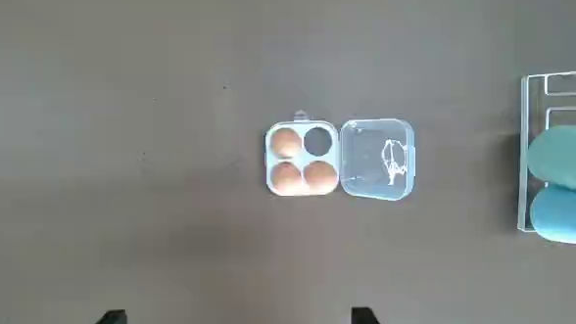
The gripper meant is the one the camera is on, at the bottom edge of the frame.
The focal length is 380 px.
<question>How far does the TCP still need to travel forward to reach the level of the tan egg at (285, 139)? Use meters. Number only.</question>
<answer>0.382</answer>
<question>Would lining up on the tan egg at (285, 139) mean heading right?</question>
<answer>yep</answer>
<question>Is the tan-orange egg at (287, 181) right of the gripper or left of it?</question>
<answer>right</answer>
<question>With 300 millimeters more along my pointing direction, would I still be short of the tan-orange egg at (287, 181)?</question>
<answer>yep</answer>
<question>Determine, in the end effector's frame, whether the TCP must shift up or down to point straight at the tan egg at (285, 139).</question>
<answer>up</answer>
